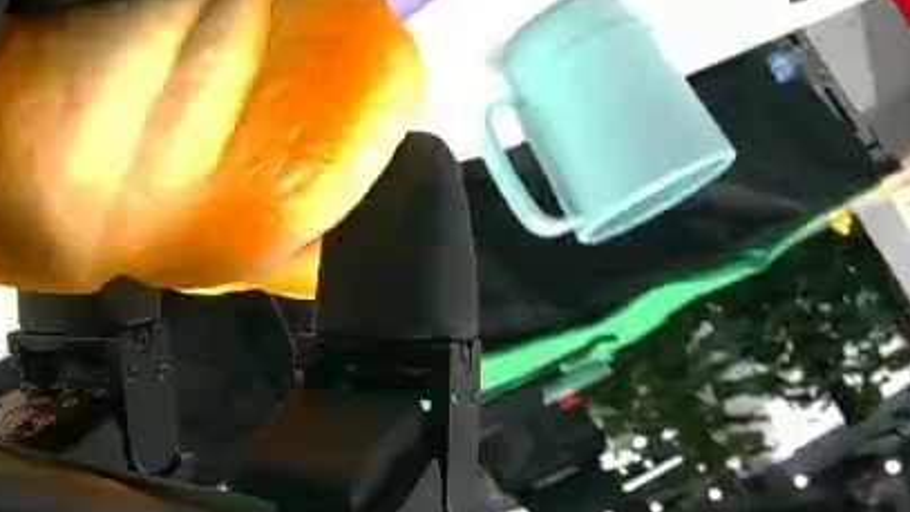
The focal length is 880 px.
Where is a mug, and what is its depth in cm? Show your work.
Location: (622, 137)
Edges: (498, 187), (672, 64)
Span in pixels = sqrt((672 - 498)^2 + (187 - 64)^2) = 213 px
Physical span: about 9.2 cm
Distance from the camera = focal length * physical span / span in pixels = 880 * 9.2 / 213 = 38.0 cm
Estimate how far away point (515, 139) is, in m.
0.430
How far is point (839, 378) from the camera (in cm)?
399.3
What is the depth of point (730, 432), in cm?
416.1
